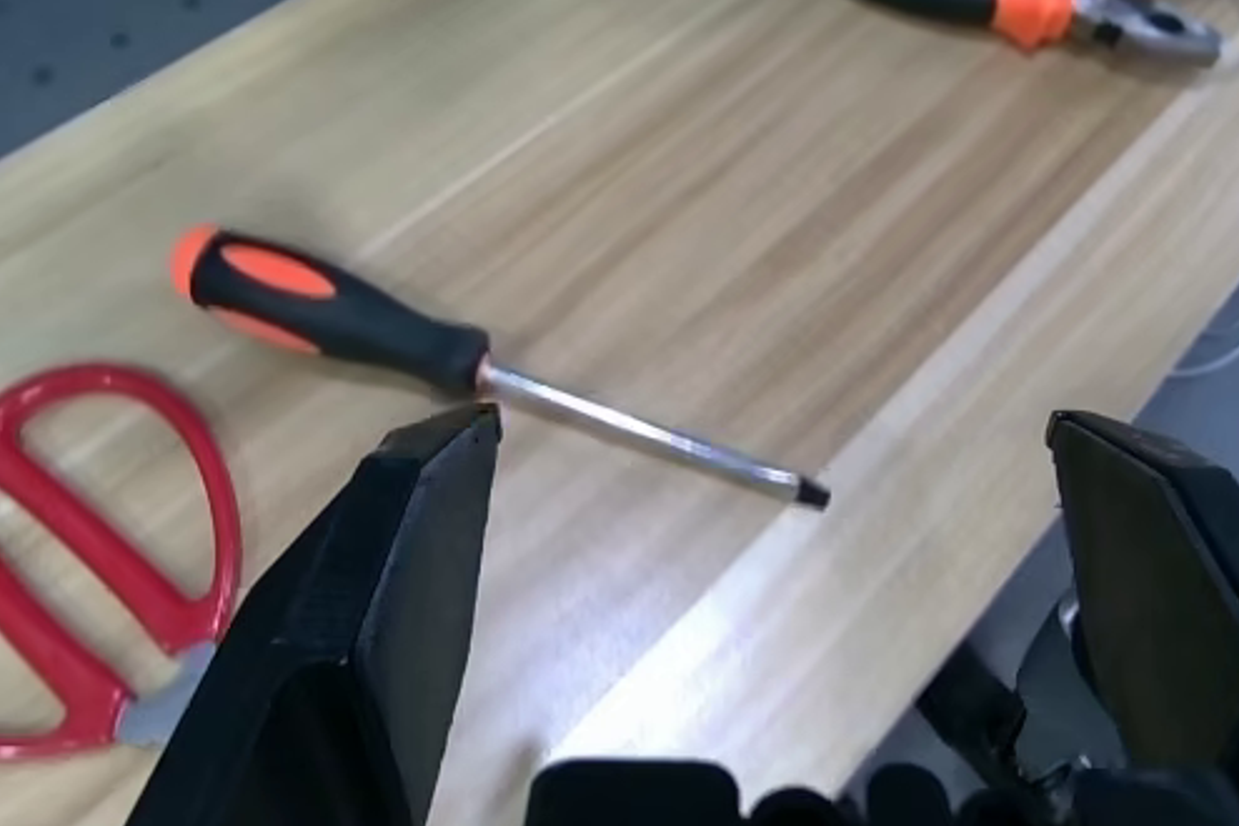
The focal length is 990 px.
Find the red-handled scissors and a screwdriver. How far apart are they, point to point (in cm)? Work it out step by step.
Red-handled scissors: pixel (106, 714), depth ~ 21.5 cm
Screwdriver: pixel (279, 294), depth ~ 24.9 cm
Offset across the image ~ 9.9 cm
Depth offset = 24.9 - 21.5 = 3.4 cm
Distance = sqrt(offset across the image**2 + depth offset**2) = sqrt(9.9**2 + 3.4**2) = 10.5 cm
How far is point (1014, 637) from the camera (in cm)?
83.4
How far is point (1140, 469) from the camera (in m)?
0.102
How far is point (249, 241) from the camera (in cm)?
25.4
